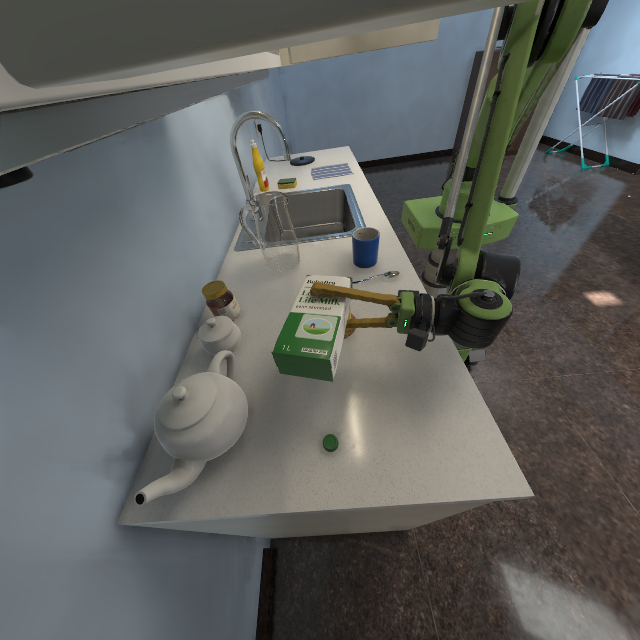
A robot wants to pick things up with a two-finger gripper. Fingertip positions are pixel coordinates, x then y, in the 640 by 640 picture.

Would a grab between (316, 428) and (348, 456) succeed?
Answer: Yes

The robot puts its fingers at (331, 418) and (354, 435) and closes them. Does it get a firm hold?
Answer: No

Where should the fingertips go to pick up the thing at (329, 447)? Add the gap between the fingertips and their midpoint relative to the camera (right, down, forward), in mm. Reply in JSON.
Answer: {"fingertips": [[319, 433], [341, 453]], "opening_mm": 49, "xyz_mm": [18, 211, 415]}

